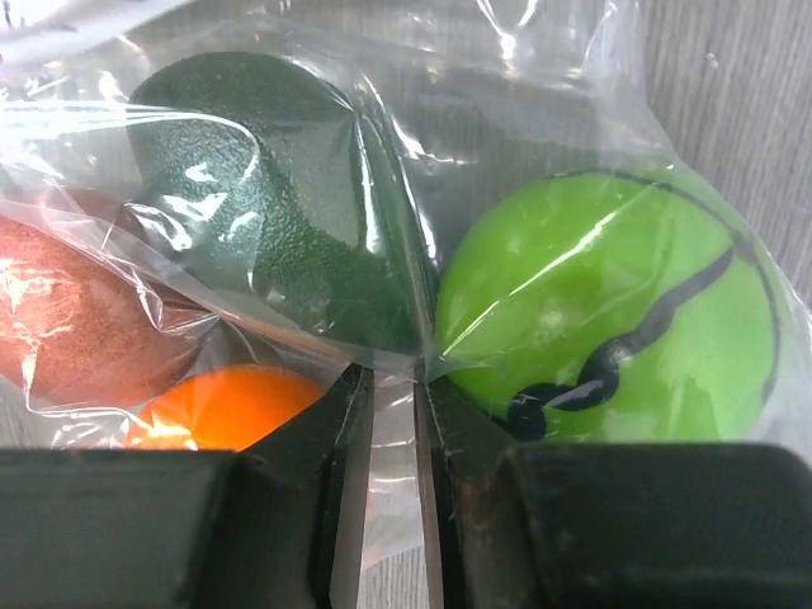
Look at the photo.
Q1. Is the brown fruit at pixel 80,341's pixel column index in the image higher than the green fruit at pixel 613,311's?
a: yes b: no
A1. b

Q2. Coming at the green fruit at pixel 613,311 from the same side as the brown fruit at pixel 80,341: is that the left or right in the camera image?
a: left b: right
A2. a

